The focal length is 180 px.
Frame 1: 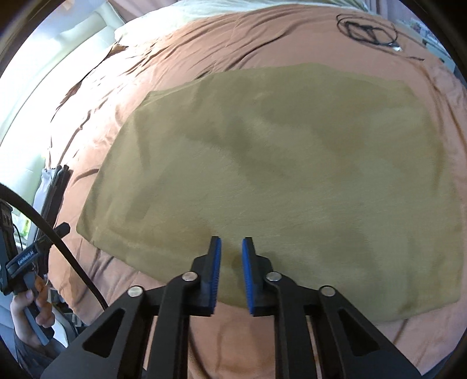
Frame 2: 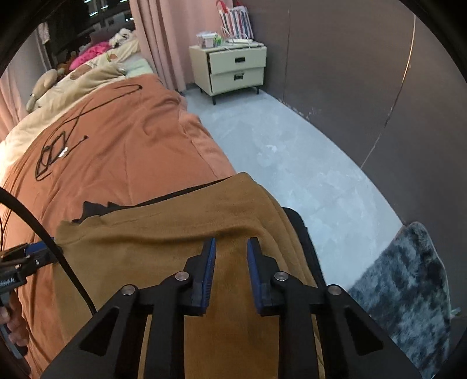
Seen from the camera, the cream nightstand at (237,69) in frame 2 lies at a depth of 103.6 centimeters.
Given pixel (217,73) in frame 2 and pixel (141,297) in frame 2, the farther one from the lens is pixel (217,73) in frame 2.
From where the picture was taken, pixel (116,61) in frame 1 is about 57.9 centimeters away.
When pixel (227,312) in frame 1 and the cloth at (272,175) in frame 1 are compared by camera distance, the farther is the cloth at (272,175) in frame 1.
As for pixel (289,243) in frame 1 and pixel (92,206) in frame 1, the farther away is pixel (92,206) in frame 1.
